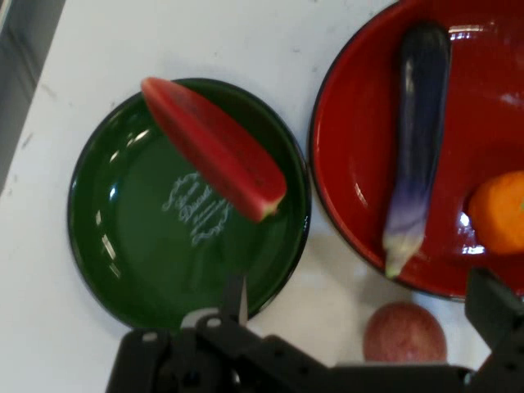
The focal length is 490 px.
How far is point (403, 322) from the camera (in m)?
0.358
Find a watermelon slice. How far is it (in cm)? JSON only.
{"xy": [228, 157], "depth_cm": 37.5}
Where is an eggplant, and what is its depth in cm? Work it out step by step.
Position in the image: (426, 44)
Opposite edges: (405, 263), (428, 23)
Span in pixels = sqrt((428 - 405)^2 + (263 - 23)^2) = 241 px
True span ≈ 19.0 cm
Distance from the camera = focal length * true span / span in pixels = 490 * 19.0 / 241 = 38.6 cm
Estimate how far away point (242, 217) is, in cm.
44.4
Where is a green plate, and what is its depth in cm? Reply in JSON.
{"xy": [159, 243], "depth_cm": 46.1}
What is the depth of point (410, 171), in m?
0.379
